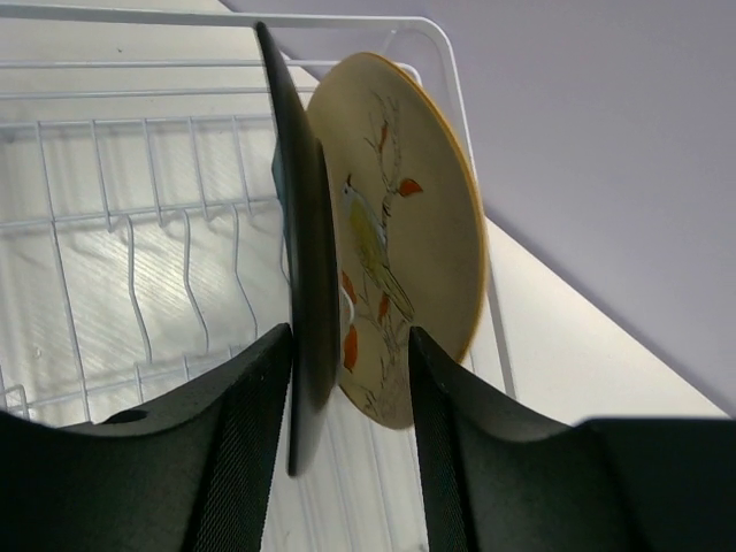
Query: Say the depth of the cream plate at (403, 217). Give it in cm. Number only.
Result: 23.0
Query: Guess how far the dish rack at (150, 117) is from the lens. Give it in cm. Number only.
Result: 32.2
Query: How far is the dish rack at (150, 117) from the teal plate at (301, 265)? Give it in cm. Number only.
Result: 25.7
Query: What depth would a depth sensor at the camera report for the teal plate at (301, 265)? Give it in cm. Number only.
Result: 13.5
Query: Distance from camera to the spot at pixel (186, 252) minus distance to the spot at pixel (211, 439): what is it? Give it in cm. Number only.
Result: 24.9
Query: Which one is closer up, the spot at pixel (465, 485) or the spot at pixel (553, 374)?
Result: spot at pixel (465, 485)
